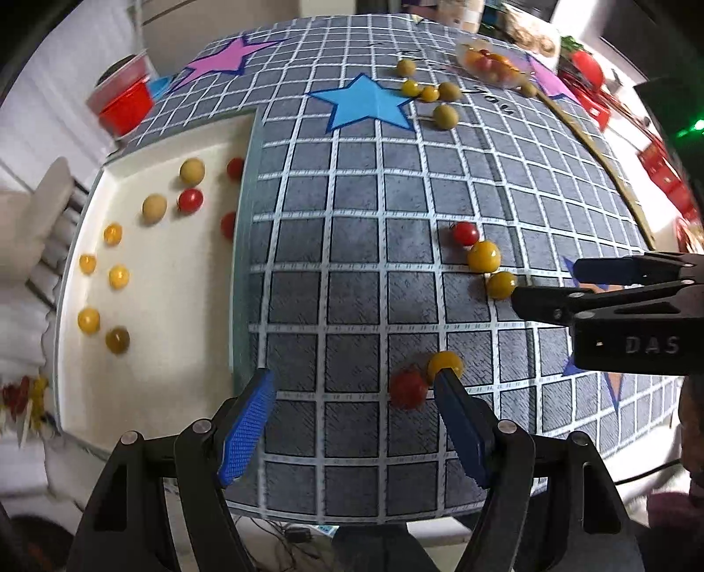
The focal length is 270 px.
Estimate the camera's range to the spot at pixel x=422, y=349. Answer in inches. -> Roughly 6.7 in.
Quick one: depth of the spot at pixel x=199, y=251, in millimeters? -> Its depth is about 184 mm.
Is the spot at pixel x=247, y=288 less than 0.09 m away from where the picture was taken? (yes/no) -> No
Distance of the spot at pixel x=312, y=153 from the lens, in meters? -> It's 0.213 m away.
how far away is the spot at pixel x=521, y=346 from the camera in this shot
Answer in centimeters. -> The spot at pixel x=521, y=346 sits about 16.9 cm away.
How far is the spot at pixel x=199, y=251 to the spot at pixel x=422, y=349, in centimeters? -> roughly 17.9 cm
